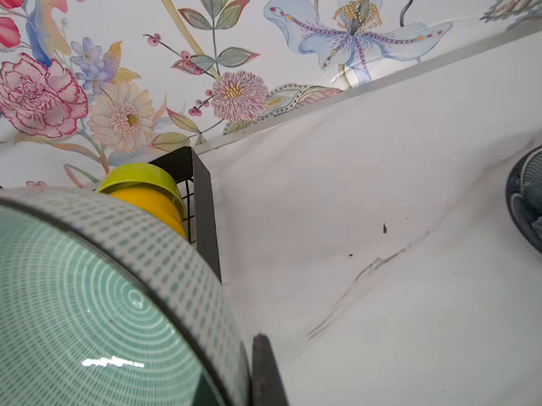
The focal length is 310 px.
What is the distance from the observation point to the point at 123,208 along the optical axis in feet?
0.236

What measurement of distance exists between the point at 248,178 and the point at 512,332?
0.938ft

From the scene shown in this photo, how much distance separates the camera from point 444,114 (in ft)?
1.196

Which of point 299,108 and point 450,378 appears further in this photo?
point 299,108

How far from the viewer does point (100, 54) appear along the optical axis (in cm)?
39.6

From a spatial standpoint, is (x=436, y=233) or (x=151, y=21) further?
(x=151, y=21)

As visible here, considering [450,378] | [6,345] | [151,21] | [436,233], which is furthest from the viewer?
[151,21]

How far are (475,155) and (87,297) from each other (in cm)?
35.1

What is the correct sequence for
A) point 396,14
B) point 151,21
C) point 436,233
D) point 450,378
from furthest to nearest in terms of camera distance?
1. point 396,14
2. point 151,21
3. point 436,233
4. point 450,378

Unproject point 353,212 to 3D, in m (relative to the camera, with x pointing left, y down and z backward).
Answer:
(-0.084, 0.008, -0.339)

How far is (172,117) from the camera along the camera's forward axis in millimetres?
485

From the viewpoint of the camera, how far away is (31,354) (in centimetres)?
11.2

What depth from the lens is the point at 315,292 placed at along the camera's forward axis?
309mm

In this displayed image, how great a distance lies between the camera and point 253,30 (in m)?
0.399

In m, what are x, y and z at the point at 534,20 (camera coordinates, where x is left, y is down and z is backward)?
(-0.328, -0.217, -0.416)

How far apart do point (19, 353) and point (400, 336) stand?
258mm

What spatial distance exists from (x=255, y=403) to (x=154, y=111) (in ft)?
1.568

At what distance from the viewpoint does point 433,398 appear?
9.67 inches

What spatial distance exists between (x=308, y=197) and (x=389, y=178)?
0.286 ft

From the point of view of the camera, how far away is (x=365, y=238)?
0.321 meters

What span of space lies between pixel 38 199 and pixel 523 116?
1.345 ft

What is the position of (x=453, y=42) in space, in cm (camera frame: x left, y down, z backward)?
(-24.0, -20.3, -43.1)

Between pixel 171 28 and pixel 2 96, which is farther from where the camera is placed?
pixel 2 96
